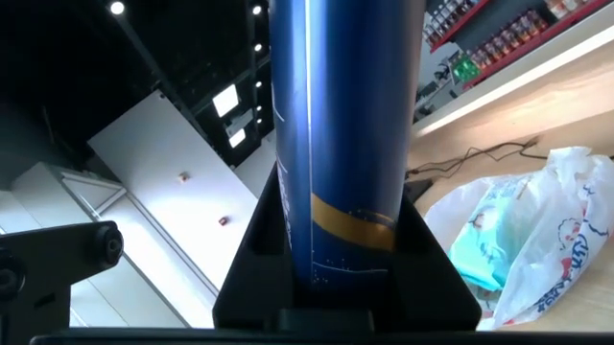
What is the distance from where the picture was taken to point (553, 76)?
1.988ft

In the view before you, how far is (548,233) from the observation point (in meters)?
0.350

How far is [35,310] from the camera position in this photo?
0.129m

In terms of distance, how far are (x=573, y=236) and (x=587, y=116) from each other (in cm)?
41.2

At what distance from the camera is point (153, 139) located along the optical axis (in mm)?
2994

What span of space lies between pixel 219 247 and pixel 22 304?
113.13 inches

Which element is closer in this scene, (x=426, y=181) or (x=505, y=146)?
(x=505, y=146)

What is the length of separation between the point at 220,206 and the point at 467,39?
102.03 inches

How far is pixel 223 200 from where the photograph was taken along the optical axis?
2952 millimetres

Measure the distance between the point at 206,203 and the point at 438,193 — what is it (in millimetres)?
2410

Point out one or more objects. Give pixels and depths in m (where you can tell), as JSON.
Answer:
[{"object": "bottle", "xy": [346, 96]}, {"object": "bag", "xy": [566, 239], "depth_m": 0.344}]

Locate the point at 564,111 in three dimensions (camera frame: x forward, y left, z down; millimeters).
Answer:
(641, -531, -123)

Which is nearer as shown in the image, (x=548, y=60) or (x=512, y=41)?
(x=548, y=60)

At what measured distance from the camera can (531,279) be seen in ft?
1.097

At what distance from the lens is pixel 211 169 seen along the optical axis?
301.9 centimetres

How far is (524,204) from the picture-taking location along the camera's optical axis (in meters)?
0.423

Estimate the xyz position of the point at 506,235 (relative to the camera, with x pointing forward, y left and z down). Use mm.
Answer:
(407, -261, 84)

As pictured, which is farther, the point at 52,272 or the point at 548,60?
the point at 548,60
